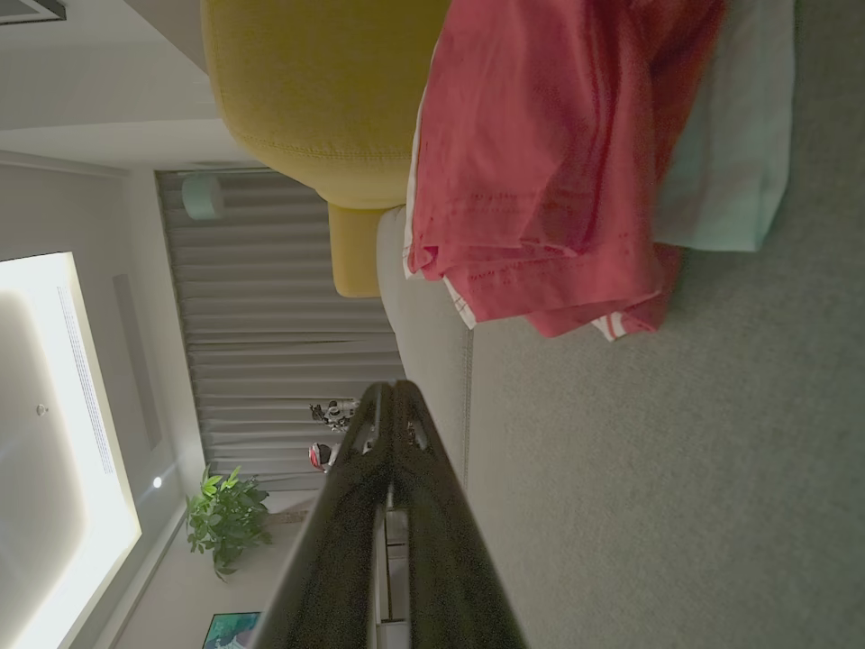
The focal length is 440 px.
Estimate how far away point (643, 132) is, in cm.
11.7
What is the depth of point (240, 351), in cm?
404.9
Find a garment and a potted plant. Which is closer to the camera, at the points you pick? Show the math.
Garment: pixel (550, 162), depth ≈ 13.4 cm
Potted plant: pixel (225, 517), depth ≈ 348.5 cm
Compare the depths: 13.4 < 348.5
Closer to the camera: garment
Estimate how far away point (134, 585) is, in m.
3.378
